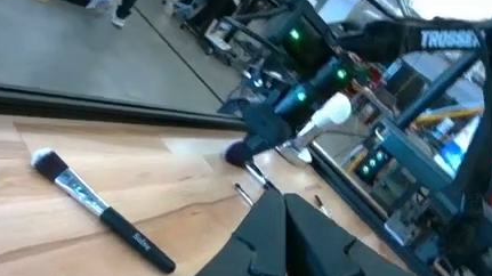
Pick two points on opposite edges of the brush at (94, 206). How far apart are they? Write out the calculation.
True size: about 12.4 cm
Edges: (36, 152), (166, 273)
Apparent size = sqrt((166 - 36)^2 + (273 - 152)^2) = 178 px
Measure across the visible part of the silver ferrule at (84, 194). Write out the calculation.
True size: about 4.0 cm
Edges: (61, 174), (103, 211)
Apparent size = sqrt((103 - 61)^2 + (211 - 174)^2) = 56 px
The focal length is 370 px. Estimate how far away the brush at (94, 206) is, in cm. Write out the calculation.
Distance = focal length * true size / apparent size = 370 * 12.4 / 178 = 25.8 cm
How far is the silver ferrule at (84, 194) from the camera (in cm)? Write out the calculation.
Distance = focal length * true size / apparent size = 370 * 4.0 / 56 = 26.4 cm
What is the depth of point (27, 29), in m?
1.900
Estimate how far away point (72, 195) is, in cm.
24.9
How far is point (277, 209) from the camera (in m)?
0.091
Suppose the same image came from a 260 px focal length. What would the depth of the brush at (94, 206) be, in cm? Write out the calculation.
Distance = focal length * true size / apparent size = 260 * 12.4 / 178 = 18.1 cm
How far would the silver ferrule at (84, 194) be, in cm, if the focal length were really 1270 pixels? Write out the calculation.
Distance = focal length * true size / apparent size = 1270 * 4.0 / 56 = 90.7 cm
